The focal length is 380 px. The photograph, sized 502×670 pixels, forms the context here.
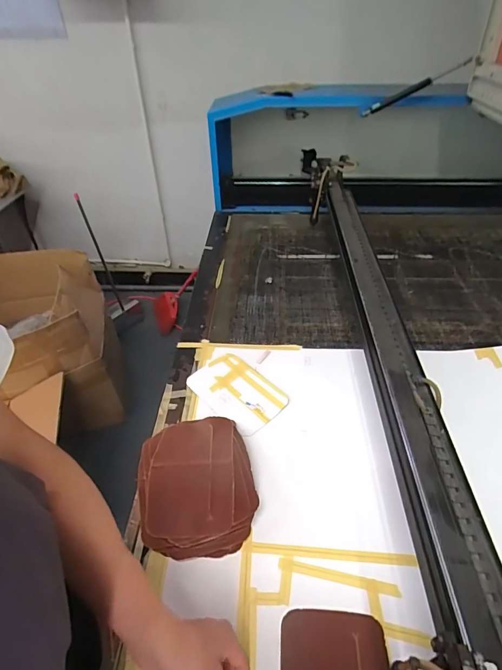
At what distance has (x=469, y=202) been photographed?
4.255ft

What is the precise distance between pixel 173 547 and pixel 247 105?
1.11 m

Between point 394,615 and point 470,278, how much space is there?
0.86 m

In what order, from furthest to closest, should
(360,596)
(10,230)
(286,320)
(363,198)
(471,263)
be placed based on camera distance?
(10,230) → (363,198) → (471,263) → (286,320) → (360,596)

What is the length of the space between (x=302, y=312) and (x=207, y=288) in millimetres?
261

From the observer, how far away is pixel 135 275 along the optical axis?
206.7cm

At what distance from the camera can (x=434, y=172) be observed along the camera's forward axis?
4.302ft

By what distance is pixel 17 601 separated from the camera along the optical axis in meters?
0.26

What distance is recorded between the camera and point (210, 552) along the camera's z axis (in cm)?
54.2

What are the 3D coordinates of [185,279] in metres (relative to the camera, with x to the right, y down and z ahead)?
(-0.363, -0.306, 2.072)

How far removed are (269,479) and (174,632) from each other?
0.927 ft

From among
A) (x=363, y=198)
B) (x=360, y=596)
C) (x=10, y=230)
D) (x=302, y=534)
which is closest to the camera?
(x=360, y=596)

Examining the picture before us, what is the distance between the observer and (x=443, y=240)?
116.9 cm

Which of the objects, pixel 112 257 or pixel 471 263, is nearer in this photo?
pixel 471 263

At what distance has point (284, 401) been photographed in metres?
0.74

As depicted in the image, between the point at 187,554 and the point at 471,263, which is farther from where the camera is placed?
the point at 471,263

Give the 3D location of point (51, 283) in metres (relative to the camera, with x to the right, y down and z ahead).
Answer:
(-0.775, -0.199, 1.458)

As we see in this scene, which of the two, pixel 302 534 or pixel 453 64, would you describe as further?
pixel 453 64

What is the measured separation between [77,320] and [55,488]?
0.93 meters

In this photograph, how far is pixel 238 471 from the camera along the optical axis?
0.58m

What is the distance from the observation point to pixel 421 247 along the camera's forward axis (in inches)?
45.35

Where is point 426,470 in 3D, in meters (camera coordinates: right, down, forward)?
(0.229, 0.177, 0.490)

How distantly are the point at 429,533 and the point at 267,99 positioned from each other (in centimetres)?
115.9
